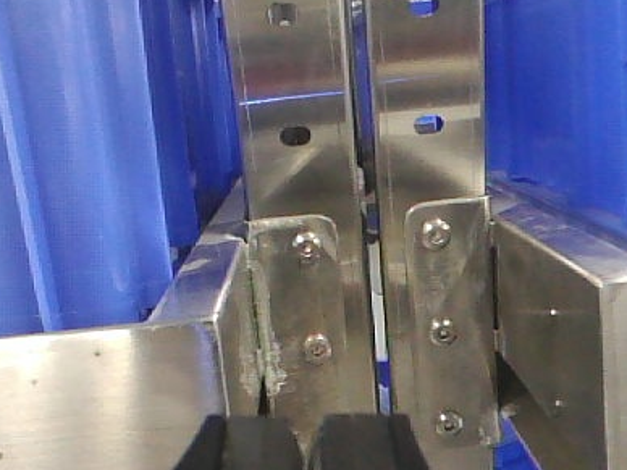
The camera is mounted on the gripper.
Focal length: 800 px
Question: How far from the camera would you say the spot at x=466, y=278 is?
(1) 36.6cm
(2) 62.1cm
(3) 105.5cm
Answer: (1)

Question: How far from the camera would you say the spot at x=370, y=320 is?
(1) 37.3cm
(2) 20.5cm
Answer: (1)

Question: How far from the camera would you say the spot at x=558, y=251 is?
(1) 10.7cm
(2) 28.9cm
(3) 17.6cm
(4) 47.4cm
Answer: (2)

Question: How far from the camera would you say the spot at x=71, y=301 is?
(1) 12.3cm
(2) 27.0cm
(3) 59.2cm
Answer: (2)

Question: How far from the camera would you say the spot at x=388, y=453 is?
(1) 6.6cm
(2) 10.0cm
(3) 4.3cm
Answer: (2)

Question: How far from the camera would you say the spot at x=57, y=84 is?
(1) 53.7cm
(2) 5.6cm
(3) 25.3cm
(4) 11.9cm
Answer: (3)

